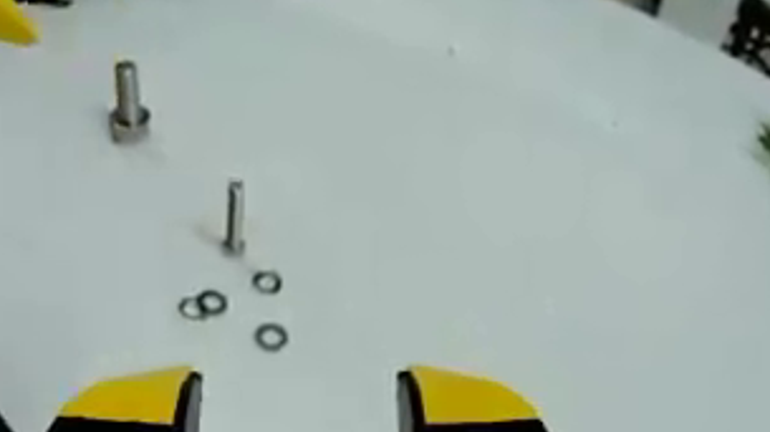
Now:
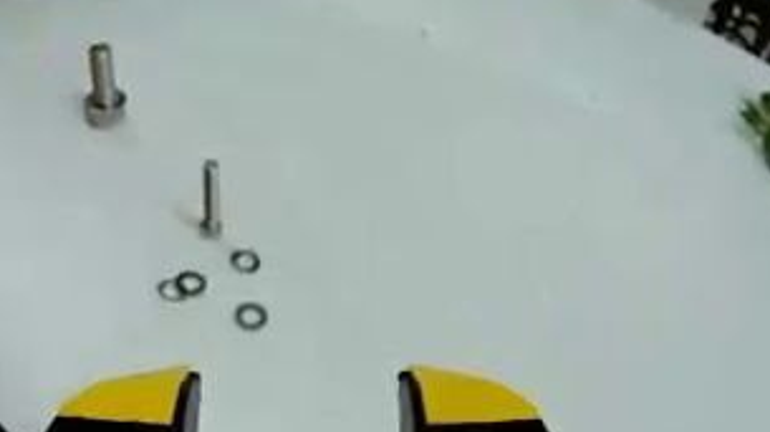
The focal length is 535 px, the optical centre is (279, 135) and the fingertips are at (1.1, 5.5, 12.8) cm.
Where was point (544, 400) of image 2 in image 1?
[543, 401]
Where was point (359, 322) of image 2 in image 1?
[371, 335]
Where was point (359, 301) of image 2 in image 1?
[376, 321]
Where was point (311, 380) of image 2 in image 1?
[326, 397]
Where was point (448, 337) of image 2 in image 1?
[454, 345]
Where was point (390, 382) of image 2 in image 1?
[390, 384]
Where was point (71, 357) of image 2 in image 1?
[85, 368]
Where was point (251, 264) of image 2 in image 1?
[272, 285]
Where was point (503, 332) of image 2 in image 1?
[514, 348]
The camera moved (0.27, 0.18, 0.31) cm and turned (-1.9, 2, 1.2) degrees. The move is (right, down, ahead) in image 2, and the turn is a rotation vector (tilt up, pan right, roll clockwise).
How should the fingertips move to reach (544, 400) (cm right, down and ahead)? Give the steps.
Same point in image 1: (543, 401)
Lens distortion: too large to triangulate
Depth ≈ 26.1 cm
Right of the camera ≈ 15.7 cm
Down from the camera ≈ 15.7 cm
Offset = (right, down, depth) - fingertips = (15.7, 15.7, 26.1) - (1.1, 5.5, 12.8) = (14.6, 10.2, 13.3) cm
Between the fingers? no
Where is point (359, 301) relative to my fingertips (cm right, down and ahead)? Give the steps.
Same point in image 1: (376, 321)
Lens distortion: small
Without the rotation = (376, 321) rotated by (1.9, -2, -1.2) degrees = (360, 298)
Disparity in y = 298 - 301 = -3 px, too small to triangulate
Depth ≈ 31.5 cm
Right of the camera ≈ 4.9 cm
Down from the camera ≈ 10.2 cm
Offset = (right, down, depth) - fingertips = (4.9, 10.2, 31.5) - (1.1, 5.5, 12.8) = (3.8, 4.7, 18.7) cm
Between the fingers? no
